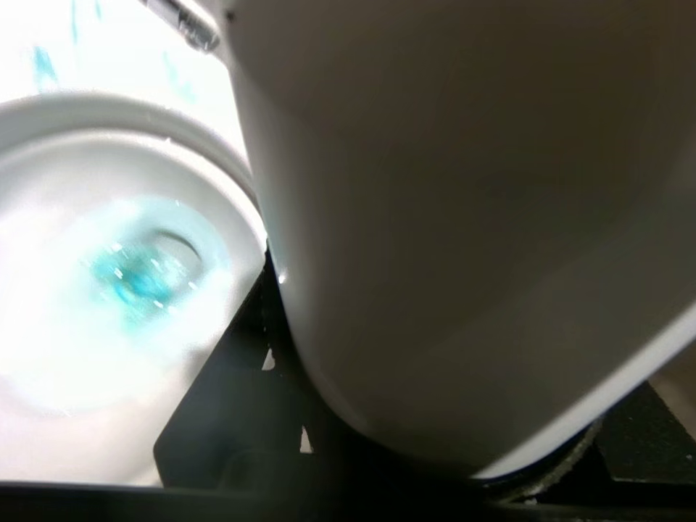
(1) What distance separates pixel [90, 304] from the camera? Tell me briefly.
Solution: 0.472m or so.
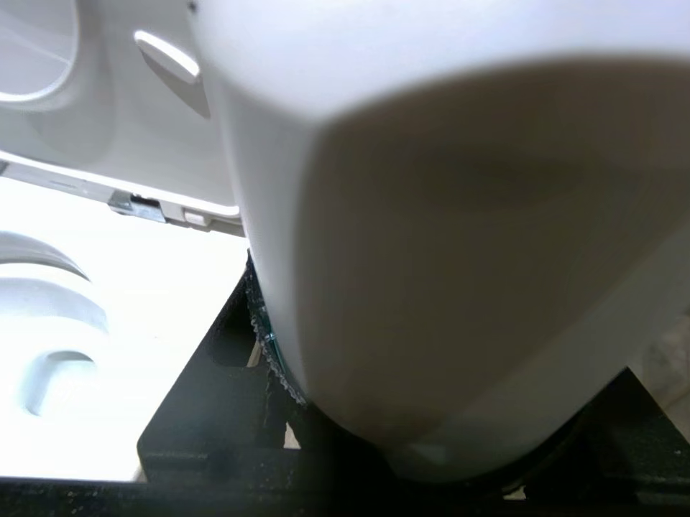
(2) What distance separates pixel [104, 151] from the camera? Tell me briefly.
Solution: 0.383m or so.
